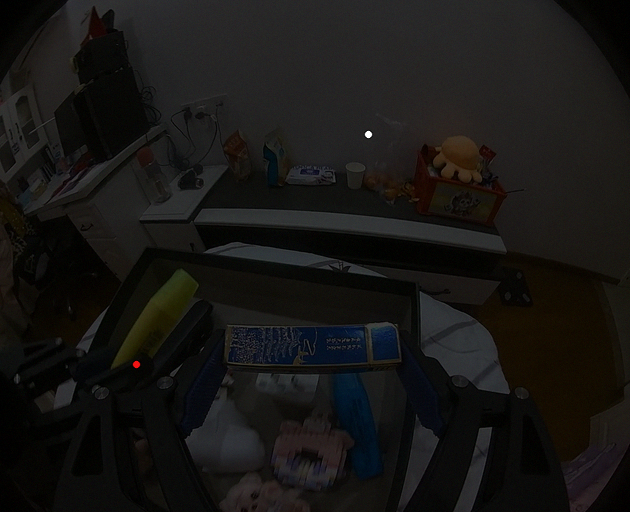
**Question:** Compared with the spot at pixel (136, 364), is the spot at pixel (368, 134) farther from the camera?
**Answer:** Yes

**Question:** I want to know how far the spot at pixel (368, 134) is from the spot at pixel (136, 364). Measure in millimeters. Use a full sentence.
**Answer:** A string stretched from the spot at pixel (368, 134) to the spot at pixel (136, 364) would measure 972 mm.

